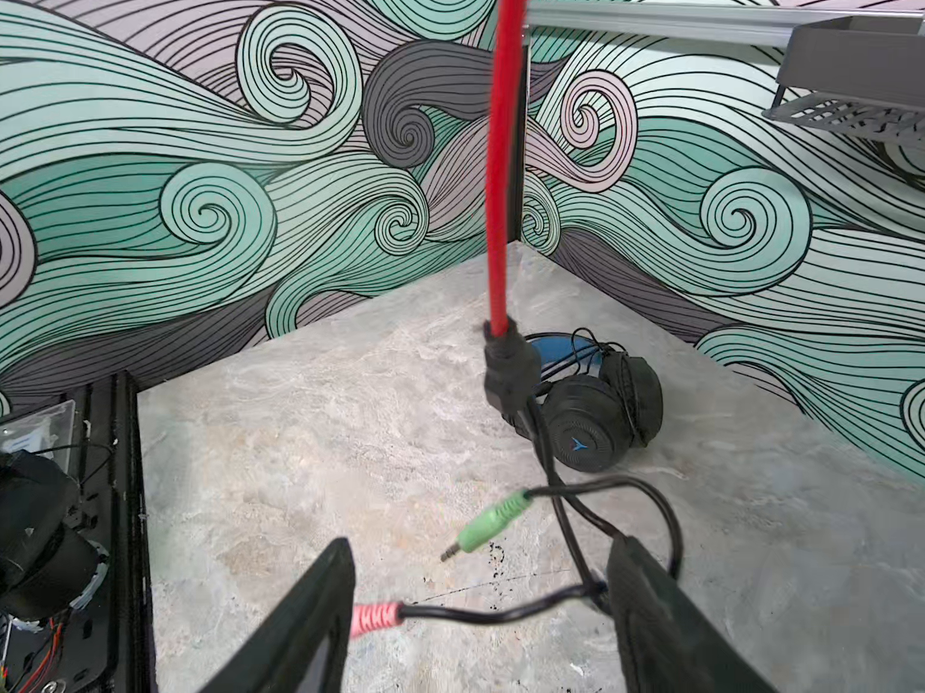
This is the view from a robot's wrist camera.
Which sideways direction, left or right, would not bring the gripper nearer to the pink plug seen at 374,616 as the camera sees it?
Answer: right
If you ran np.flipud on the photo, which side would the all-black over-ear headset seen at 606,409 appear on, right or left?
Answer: right
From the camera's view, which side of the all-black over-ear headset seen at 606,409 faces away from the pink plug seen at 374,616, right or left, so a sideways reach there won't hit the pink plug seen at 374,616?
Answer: right
